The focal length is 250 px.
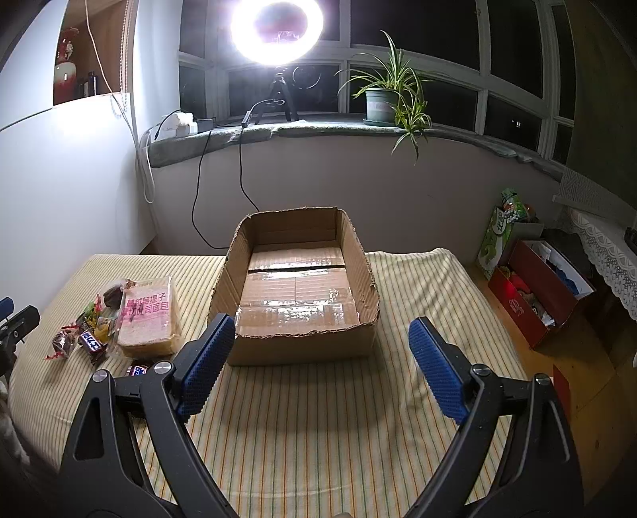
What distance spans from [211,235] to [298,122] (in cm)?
43.9

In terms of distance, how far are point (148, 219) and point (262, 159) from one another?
0.47 m

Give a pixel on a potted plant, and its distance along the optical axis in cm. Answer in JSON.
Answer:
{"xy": [392, 95], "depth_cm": 55.9}

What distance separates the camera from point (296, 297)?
33.3 cm

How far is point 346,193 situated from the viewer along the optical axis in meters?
0.68

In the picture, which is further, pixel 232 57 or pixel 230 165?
pixel 232 57

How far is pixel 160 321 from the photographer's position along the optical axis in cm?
24.3

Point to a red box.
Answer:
[540, 293]

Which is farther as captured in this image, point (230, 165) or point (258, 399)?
point (230, 165)

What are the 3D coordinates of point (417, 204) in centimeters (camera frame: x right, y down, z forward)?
(29.7, -14.2, 69.7)

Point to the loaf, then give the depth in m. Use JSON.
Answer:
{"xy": [149, 314], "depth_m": 0.246}

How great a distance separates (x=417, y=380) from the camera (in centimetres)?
22.2

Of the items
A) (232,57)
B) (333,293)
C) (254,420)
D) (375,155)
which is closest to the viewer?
(254,420)

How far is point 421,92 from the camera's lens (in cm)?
51.8

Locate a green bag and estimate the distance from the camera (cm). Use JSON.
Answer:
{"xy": [501, 234], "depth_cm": 65.6}

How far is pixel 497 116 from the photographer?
3.702 feet

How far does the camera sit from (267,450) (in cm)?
16.4

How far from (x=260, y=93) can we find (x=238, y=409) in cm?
148.5

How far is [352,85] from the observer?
112.6 cm

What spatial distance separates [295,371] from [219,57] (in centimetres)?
153.6

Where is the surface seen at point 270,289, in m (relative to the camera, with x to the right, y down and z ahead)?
(-0.071, 0.055, 0.348)
